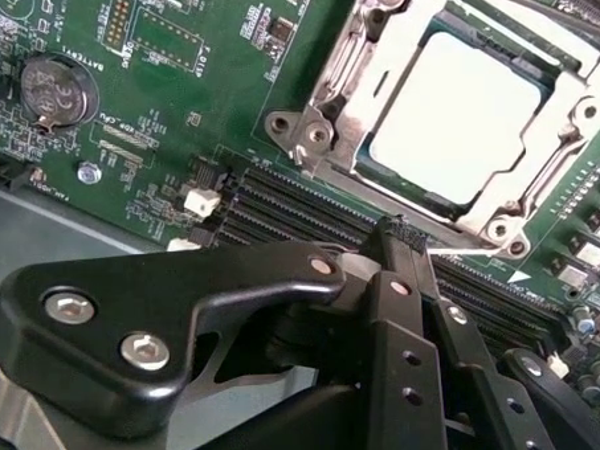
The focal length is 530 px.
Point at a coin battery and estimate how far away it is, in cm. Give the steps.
Position in the image: (56, 90)
Edge pixels: (19, 92), (98, 92)
Apparent size = 98 - 19 = 79 px
Real size ~ 2.4 cm
Distance from the camera = focal length * real size / apparent size = 530 * 2.4 / 79 = 16.1 cm
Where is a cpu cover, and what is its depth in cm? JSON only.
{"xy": [331, 94], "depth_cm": 15.9}
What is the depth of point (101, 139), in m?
0.176
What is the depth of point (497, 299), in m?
0.202
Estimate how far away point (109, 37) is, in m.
0.158
